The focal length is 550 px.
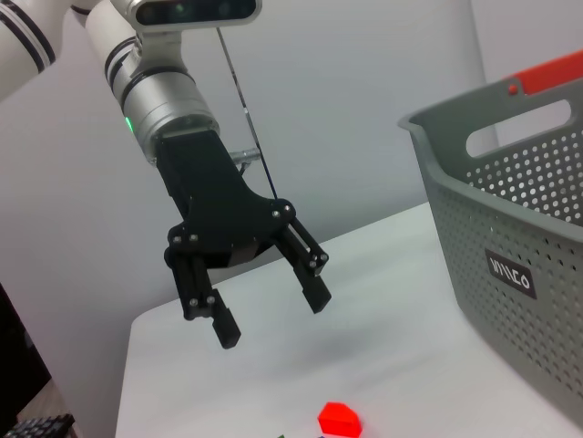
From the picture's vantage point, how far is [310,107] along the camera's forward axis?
81.6cm

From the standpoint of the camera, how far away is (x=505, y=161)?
54.9cm

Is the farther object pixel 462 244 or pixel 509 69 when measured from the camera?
pixel 509 69

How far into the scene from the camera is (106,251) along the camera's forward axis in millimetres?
804

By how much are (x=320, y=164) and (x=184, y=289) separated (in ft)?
1.629

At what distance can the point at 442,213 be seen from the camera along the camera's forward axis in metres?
0.466

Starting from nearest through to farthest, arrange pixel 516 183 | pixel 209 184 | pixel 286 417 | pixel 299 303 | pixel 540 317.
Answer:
pixel 540 317, pixel 209 184, pixel 286 417, pixel 516 183, pixel 299 303

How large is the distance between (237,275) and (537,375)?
1.753ft

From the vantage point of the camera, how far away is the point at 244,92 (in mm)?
791

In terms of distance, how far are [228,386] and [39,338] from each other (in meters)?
0.407

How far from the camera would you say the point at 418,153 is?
460 millimetres

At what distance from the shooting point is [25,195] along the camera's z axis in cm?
75.8

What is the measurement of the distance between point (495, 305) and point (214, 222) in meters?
0.222

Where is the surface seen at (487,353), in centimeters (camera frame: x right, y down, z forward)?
(16.1, 11.2, 47.2)

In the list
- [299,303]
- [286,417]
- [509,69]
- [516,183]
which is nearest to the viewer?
[286,417]

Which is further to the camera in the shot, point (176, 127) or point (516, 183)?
point (516, 183)

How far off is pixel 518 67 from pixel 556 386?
508 mm

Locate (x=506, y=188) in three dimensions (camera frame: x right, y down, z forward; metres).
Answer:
(0.208, -0.033, 0.555)

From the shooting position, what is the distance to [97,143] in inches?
29.95

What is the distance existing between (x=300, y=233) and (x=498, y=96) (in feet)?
0.818

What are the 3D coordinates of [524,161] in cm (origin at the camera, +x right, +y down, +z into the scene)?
(22.5, -5.9, 55.1)

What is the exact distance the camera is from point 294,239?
427 millimetres

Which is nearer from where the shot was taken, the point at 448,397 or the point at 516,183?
the point at 448,397
